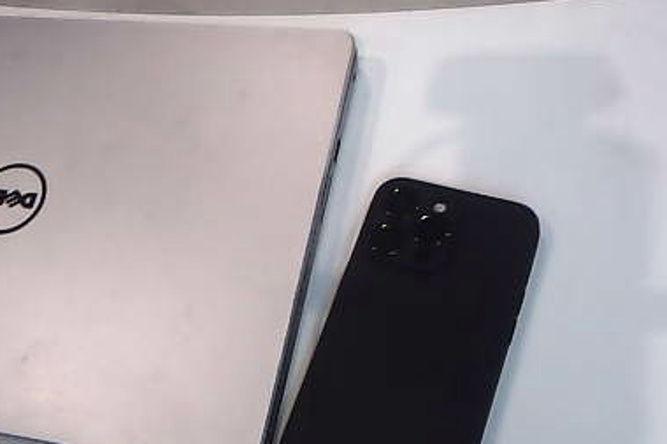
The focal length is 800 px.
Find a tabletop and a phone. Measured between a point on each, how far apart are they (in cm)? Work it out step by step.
Tabletop: pixel (608, 339), depth ≈ 34.3 cm
Phone: pixel (406, 365), depth ≈ 33.9 cm
Gap in the image plane ≈ 8.7 cm
Depth gap = 34.3 - 33.9 = 0.4 cm
Straight-line distance = sqrt(gap in the image plane^2 + depth gap^2) = sqrt(8.7^2 + 0.4^2) = 8.7 cm
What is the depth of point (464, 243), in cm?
35.6
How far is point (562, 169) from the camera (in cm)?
38.0
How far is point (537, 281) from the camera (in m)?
0.359
